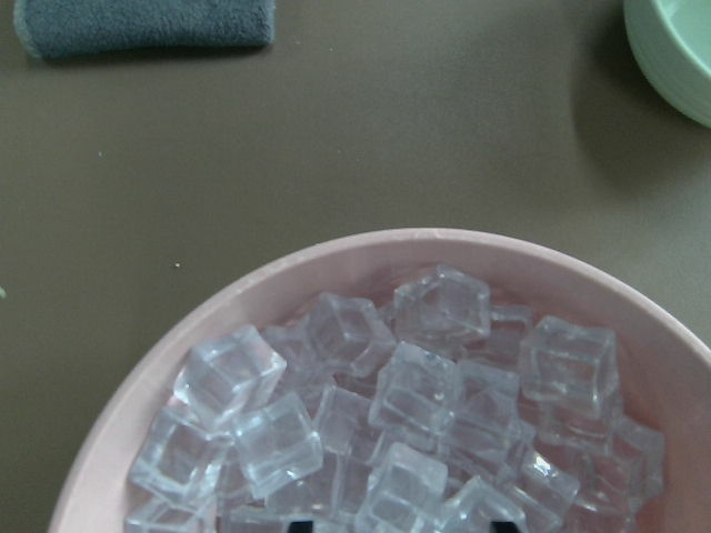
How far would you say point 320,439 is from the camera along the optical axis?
17.0 cm

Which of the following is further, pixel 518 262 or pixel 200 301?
pixel 200 301

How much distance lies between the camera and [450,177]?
0.813 ft

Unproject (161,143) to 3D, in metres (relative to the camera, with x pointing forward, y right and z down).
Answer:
(0.252, -0.096, -0.060)

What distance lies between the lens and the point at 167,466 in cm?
15.6

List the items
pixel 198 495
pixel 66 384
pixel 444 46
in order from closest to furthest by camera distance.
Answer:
pixel 198 495
pixel 66 384
pixel 444 46

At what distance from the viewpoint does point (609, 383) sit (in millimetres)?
159

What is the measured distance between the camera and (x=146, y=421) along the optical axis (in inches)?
5.81

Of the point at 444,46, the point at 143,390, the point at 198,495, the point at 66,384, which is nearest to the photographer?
the point at 143,390

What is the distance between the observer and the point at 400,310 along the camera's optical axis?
0.557ft

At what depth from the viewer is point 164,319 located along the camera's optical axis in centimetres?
23.9

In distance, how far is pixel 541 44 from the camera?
25.8cm

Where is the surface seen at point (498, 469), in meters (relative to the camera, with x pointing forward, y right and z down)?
(0.170, 0.047, 0.068)

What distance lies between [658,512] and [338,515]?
0.110 meters

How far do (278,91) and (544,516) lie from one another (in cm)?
21.6

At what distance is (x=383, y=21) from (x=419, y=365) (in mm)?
182

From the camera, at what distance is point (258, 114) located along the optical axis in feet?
0.834

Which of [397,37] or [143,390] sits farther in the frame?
[397,37]

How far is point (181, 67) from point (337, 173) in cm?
9.7

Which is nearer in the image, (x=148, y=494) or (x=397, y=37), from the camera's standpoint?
(x=148, y=494)

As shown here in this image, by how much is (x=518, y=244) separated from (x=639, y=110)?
0.529ft

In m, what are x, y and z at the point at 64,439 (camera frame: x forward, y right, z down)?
(0.231, -0.131, 0.079)

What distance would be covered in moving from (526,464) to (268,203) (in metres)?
0.157
